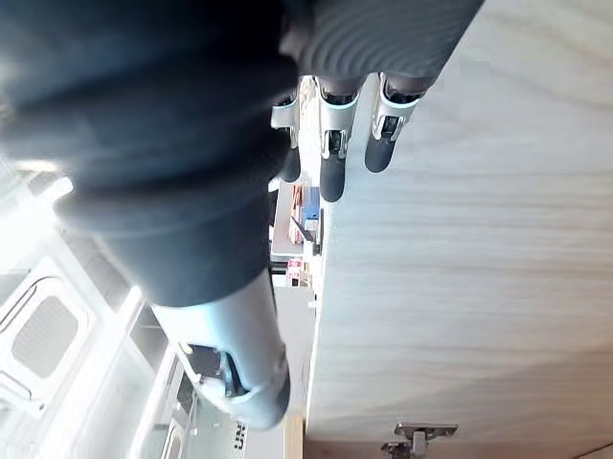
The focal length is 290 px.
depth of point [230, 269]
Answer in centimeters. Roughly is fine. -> 6 cm.
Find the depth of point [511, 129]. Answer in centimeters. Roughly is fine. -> 13 cm.
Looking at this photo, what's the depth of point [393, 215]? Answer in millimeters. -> 162 mm.
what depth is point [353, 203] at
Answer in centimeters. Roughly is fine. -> 16 cm.
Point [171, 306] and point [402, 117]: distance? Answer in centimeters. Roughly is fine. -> 11 cm.
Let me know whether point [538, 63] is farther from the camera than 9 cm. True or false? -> True.
